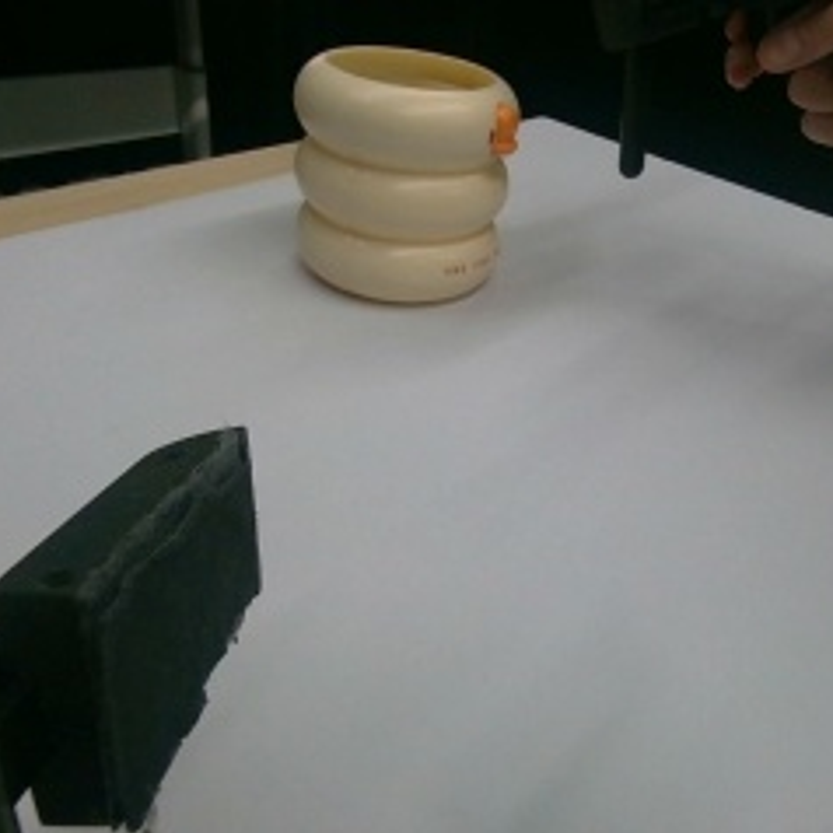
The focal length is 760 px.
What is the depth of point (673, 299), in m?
0.423
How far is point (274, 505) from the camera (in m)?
0.252
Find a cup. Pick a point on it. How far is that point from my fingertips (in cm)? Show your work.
Where the fingertips would meet: at (561, 470), depth: about 11.4 cm
Cup: at (407, 113), depth: about 31.4 cm
Ahead = object depth - fingertip depth = 31.4 - 11.4 = 20.0 cm
Right of the fingertips: about -4.7 cm
Down from the fingertips: about -13.4 cm
Total distance = sqrt(ahead^2 + right^2 + down^2) = sqrt(20.0^2 + (-4.7)^2 + (-13.4)^2) = 24.5 cm
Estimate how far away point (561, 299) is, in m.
0.402
